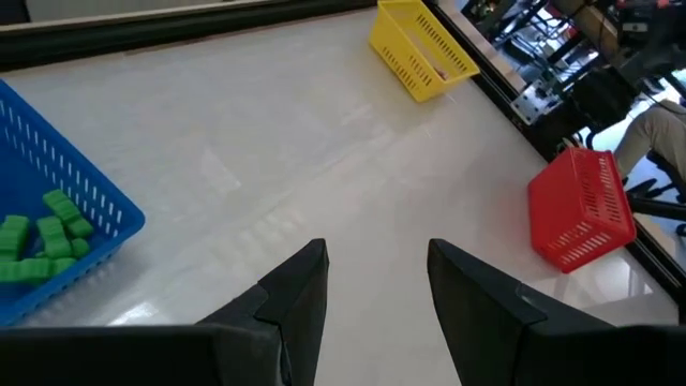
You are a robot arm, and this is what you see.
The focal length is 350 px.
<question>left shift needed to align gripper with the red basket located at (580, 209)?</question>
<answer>No.</answer>
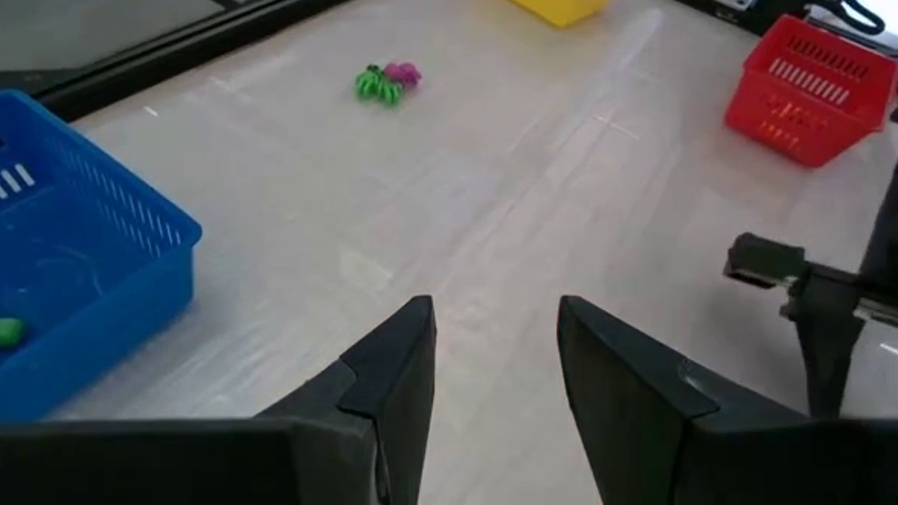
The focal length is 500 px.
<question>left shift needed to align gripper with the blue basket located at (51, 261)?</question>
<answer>Yes.</answer>
